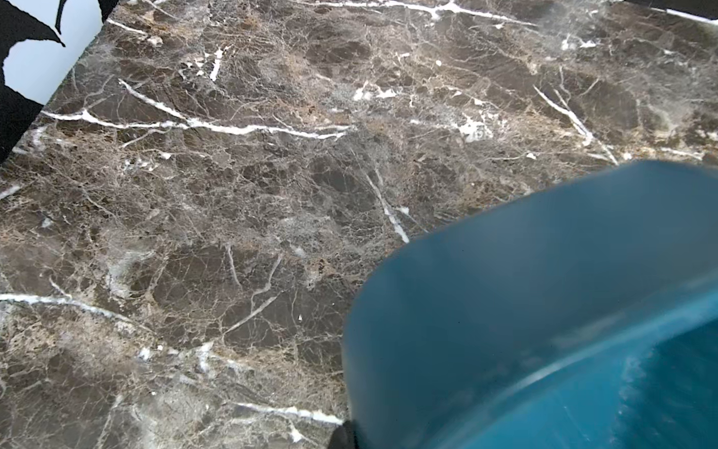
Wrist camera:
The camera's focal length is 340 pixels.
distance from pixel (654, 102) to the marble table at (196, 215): 0.478 meters
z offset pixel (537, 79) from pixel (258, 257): 0.099 meters
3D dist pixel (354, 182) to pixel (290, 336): 0.136 meters
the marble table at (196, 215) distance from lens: 0.290 meters
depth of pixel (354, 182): 0.313 meters
